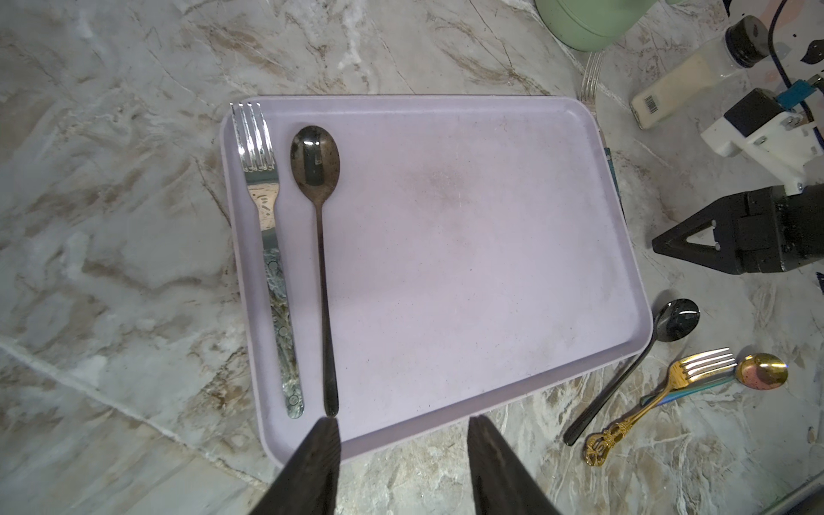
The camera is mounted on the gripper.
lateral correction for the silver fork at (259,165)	left
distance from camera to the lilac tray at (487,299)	26 cm
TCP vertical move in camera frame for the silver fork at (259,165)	up
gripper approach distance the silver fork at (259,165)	17 cm
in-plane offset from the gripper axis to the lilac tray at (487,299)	right by 7 cm, down by 6 cm
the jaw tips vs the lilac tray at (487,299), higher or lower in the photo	lower
